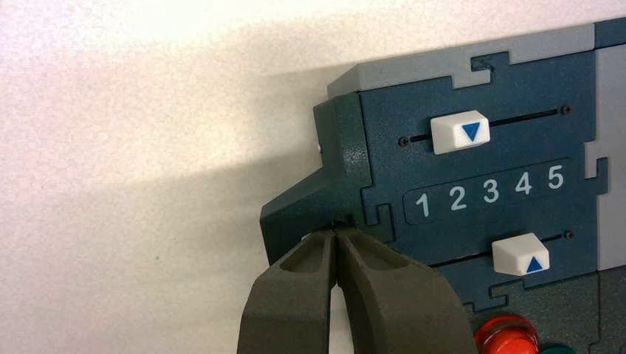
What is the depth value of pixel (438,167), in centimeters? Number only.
13.7
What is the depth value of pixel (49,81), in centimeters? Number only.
17.0
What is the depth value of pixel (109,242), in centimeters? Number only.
19.0
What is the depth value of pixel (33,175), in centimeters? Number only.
17.8
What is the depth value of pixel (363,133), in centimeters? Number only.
13.1
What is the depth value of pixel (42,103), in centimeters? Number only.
17.1
